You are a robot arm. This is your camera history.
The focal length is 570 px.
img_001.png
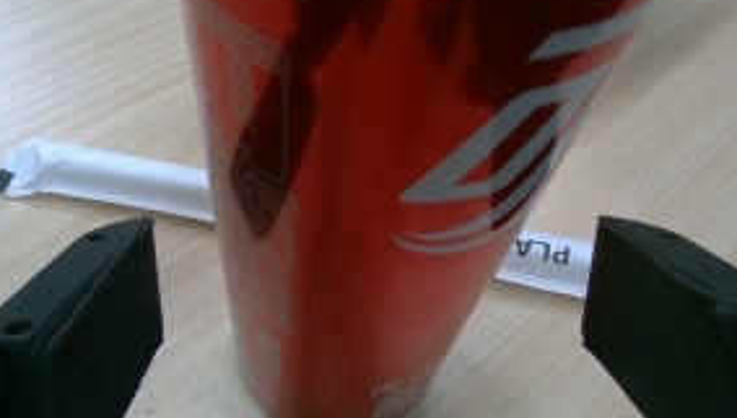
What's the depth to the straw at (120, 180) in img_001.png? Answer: 18.4 cm
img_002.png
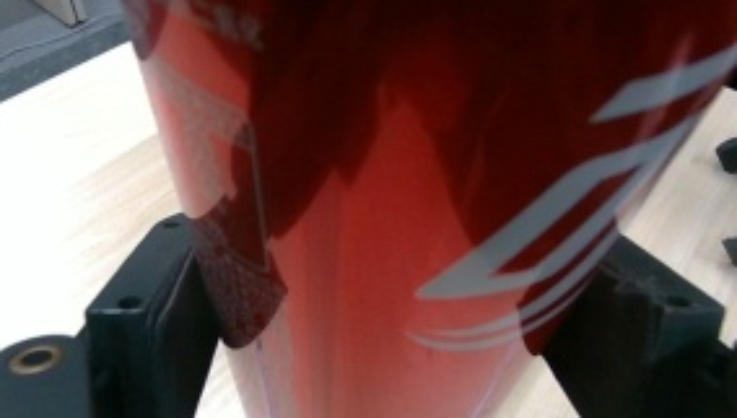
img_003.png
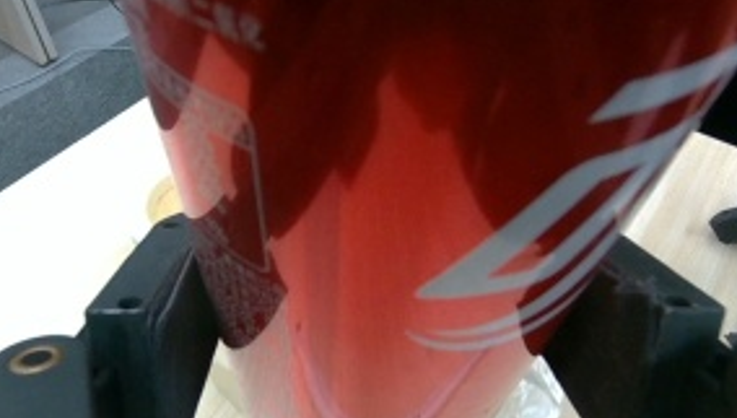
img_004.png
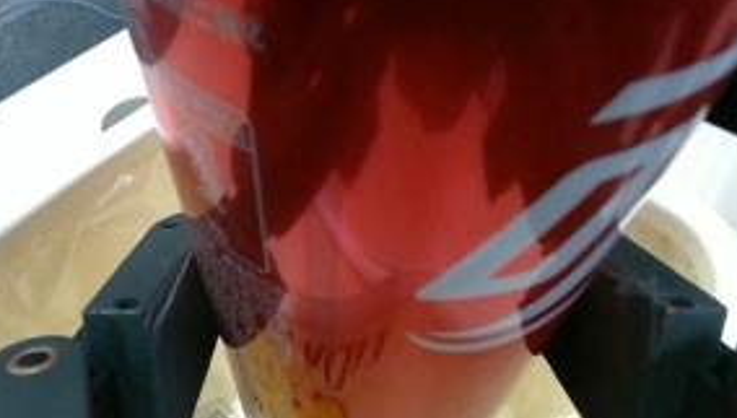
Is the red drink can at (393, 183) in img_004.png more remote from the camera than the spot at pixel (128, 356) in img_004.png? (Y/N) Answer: N
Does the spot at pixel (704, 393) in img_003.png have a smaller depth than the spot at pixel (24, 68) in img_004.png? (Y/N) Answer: Y
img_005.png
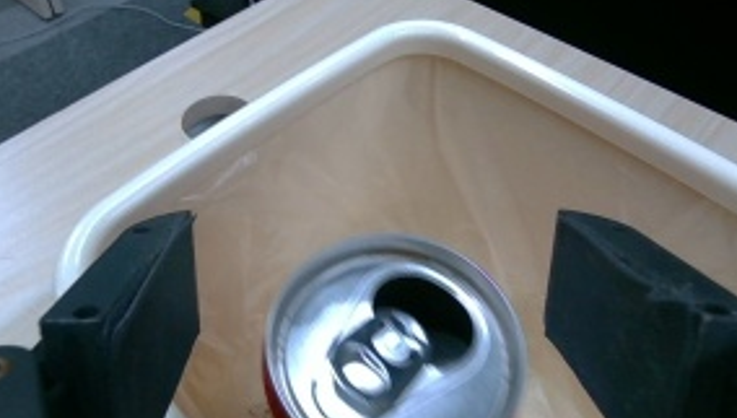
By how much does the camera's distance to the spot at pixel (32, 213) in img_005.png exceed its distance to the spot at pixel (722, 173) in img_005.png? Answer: 15.0 cm
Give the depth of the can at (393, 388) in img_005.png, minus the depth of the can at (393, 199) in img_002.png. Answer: 6.4 cm
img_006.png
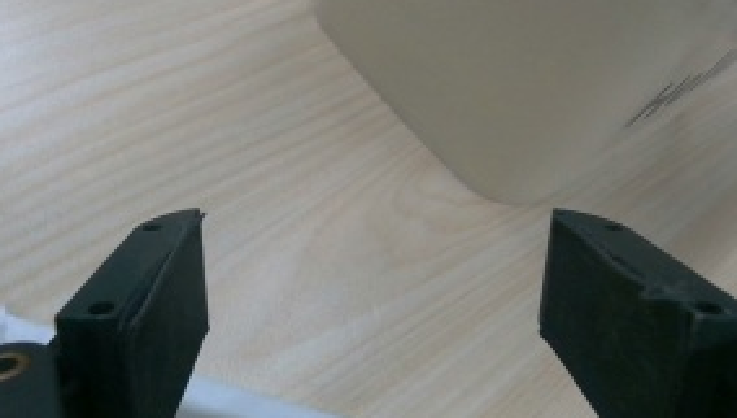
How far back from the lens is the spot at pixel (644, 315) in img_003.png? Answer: 7.4 cm
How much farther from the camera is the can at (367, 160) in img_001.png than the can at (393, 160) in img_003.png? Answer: 2.8 cm
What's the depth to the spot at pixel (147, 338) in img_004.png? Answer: 6.8 cm
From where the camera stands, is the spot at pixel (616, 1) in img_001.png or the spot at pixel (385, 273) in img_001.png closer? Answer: The spot at pixel (616, 1) in img_001.png
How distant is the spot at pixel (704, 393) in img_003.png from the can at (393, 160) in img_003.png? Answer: 5.4 cm
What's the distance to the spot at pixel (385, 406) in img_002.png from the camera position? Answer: 7.5 cm
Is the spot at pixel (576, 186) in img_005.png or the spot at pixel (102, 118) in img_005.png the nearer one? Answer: The spot at pixel (576, 186) in img_005.png
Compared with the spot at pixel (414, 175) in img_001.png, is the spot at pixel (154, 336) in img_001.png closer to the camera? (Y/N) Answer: N
